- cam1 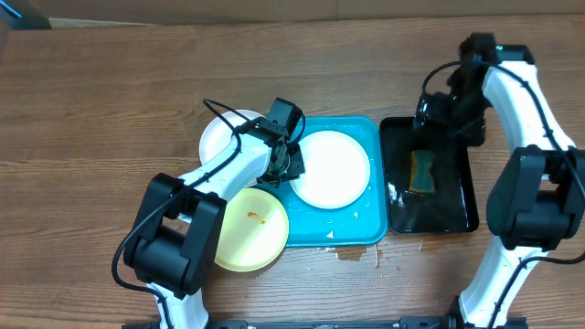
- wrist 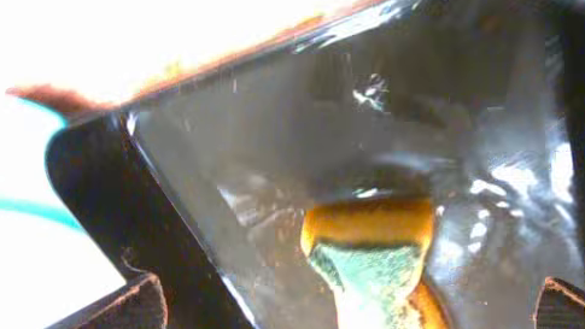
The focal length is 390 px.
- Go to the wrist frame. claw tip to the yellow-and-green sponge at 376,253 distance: 5.4 centimeters.
